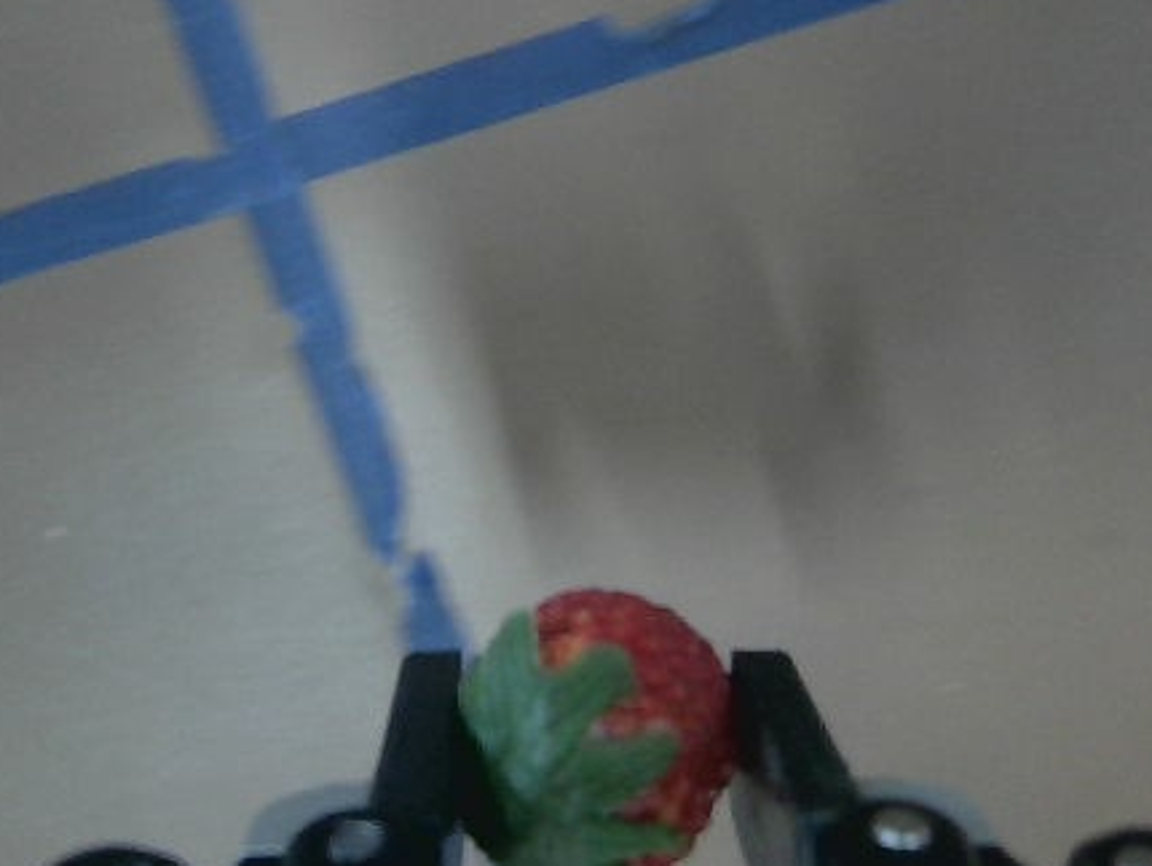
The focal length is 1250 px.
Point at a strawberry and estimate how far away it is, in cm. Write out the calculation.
Position in the image: (593, 706)
Edges: (477, 752), (731, 740)
Size in pixels = √((731 − 477)² + (752 − 740)²) = 254 px
True size ≈ 2.7 cm
Distance from the camera = focal length × true size ÷ size in pixels = 1250 × 2.7 ÷ 254 = 13.3 cm
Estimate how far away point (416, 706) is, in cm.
14.2
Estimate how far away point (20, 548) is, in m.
0.195
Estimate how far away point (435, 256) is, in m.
0.184
